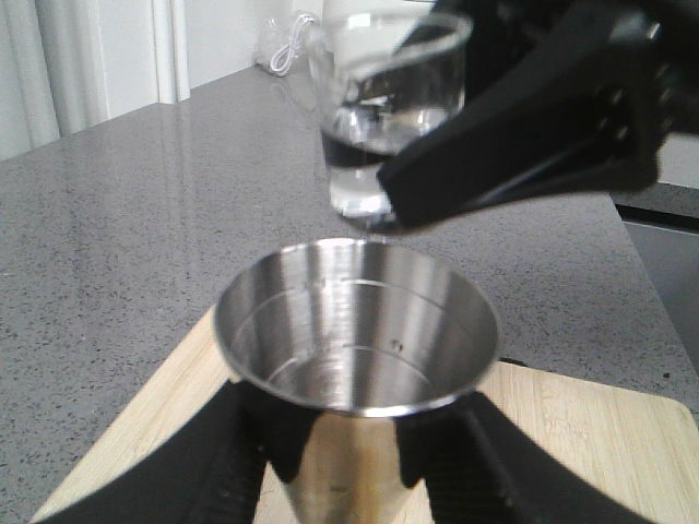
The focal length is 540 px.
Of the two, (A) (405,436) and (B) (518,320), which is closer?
(A) (405,436)

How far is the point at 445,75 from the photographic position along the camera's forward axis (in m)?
0.14

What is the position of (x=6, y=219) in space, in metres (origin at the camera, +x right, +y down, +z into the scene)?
(-0.281, -0.016, 0.444)

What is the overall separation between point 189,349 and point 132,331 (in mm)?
60

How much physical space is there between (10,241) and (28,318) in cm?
10.9

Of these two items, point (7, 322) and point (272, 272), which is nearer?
point (272, 272)

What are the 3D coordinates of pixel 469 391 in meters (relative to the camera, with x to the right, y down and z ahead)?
(0.020, 0.025, 0.089)

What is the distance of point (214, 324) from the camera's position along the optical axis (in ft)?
0.33

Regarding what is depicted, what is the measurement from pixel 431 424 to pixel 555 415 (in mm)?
222

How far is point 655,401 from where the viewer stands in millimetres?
297

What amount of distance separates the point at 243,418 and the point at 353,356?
47 mm

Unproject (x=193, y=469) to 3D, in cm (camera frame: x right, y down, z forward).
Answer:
(-2.1, 3.0, 7.2)

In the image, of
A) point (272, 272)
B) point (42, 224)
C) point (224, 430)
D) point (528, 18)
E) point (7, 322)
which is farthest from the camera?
point (42, 224)

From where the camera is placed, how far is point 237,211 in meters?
0.50

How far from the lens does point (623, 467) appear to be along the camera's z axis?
255 millimetres

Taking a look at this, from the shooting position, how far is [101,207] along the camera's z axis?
0.48 metres

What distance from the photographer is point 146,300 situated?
364 mm

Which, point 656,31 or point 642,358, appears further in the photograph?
point 642,358

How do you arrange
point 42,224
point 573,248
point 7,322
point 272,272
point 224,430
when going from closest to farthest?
point 224,430
point 272,272
point 7,322
point 42,224
point 573,248

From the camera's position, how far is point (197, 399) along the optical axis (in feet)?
0.87

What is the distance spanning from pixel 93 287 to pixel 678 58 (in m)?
0.36

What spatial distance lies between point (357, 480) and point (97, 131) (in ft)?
2.19

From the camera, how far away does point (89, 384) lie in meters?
0.29
